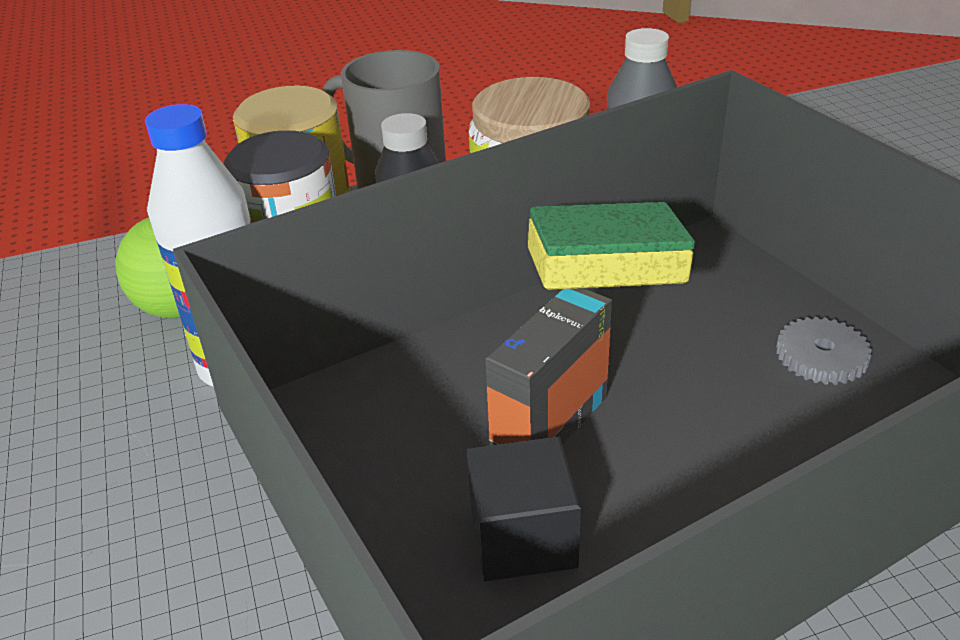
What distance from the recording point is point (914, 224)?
0.561 metres

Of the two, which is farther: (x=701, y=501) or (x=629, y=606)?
(x=701, y=501)

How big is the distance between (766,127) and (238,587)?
0.449 m

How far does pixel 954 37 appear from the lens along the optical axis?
101.21 inches

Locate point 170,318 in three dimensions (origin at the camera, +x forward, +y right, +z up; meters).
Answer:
(0.658, -0.218, 0.001)

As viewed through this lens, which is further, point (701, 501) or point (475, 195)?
point (475, 195)

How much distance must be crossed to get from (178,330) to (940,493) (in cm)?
47.9

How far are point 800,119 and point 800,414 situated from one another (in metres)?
0.197

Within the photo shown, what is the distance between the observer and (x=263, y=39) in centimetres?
277.8

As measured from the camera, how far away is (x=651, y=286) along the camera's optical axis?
658 mm

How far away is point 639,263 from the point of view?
526 millimetres

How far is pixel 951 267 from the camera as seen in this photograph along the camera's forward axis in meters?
0.549

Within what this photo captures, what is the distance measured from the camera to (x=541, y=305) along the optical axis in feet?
2.119

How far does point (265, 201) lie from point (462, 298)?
147mm

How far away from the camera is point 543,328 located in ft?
1.656

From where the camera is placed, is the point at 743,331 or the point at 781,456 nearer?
the point at 781,456

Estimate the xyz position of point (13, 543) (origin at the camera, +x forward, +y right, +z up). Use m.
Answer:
(0.506, -0.253, -0.121)
